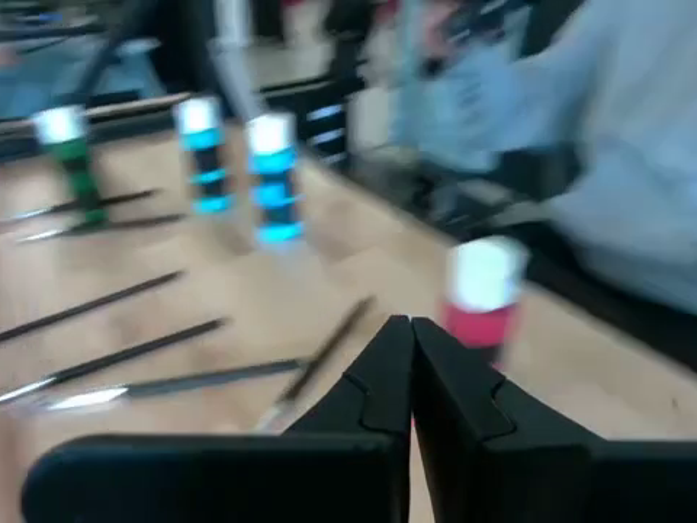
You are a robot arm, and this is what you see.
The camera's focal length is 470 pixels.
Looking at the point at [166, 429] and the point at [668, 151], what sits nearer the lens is the point at [166, 429].
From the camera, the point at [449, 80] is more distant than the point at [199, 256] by 31.7 cm.
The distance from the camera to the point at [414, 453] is 23.1 cm.
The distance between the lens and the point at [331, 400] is 6.7 cm.
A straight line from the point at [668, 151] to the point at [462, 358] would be 50.7 cm long.
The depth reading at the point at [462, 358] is 8.1 cm.
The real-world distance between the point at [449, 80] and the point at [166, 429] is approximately 63.6 cm.
